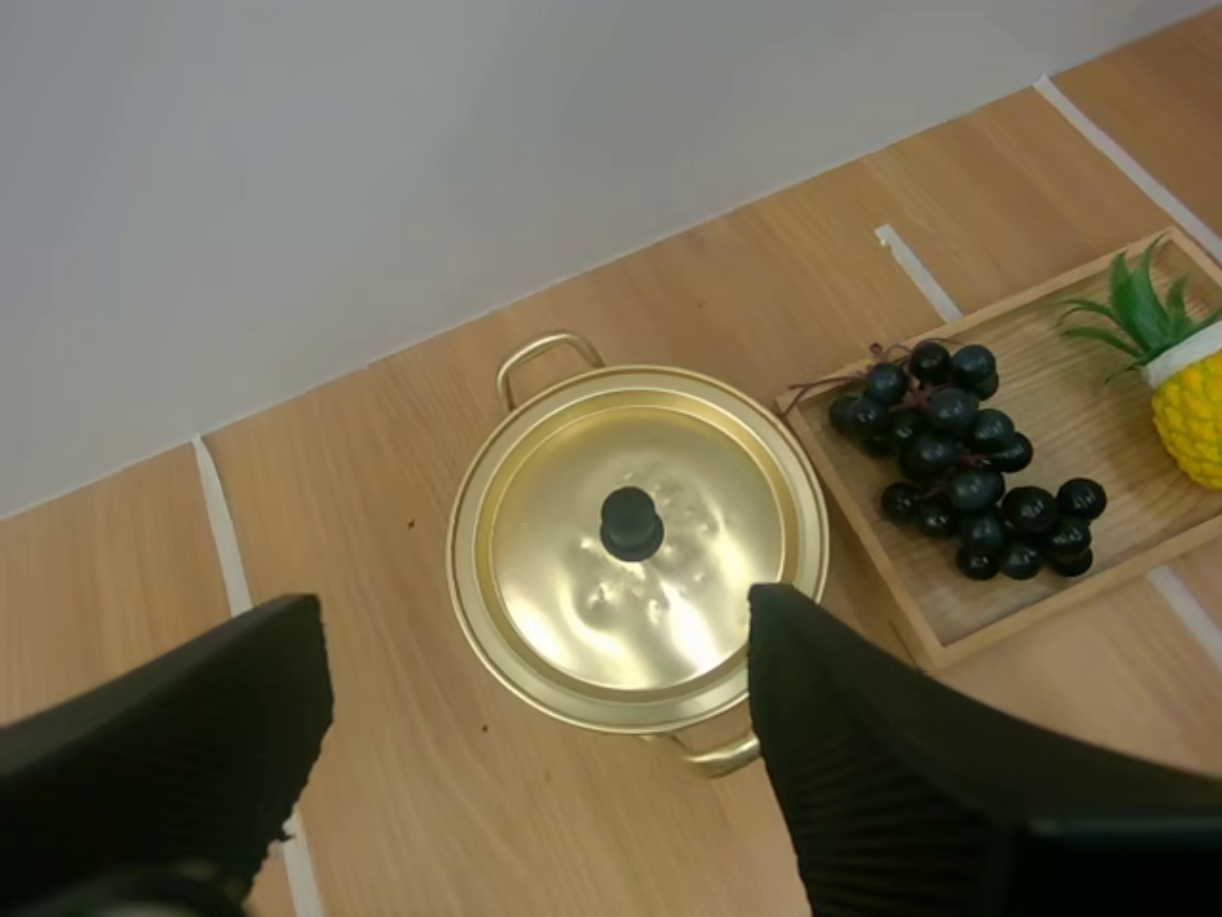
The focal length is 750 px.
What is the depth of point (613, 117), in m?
0.395
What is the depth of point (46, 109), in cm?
27.6
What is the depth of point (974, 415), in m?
0.347
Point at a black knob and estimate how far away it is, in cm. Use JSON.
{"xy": [631, 530], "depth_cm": 30.5}
